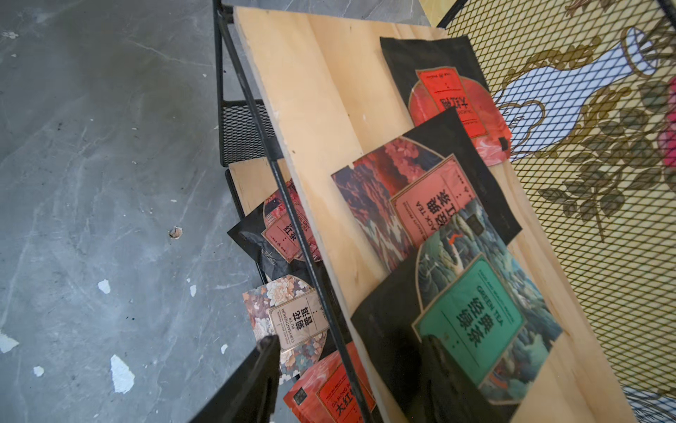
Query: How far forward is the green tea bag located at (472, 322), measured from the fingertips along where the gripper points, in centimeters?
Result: 1.1 centimeters
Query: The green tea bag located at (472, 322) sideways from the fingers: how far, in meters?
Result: right by 0.055 meters
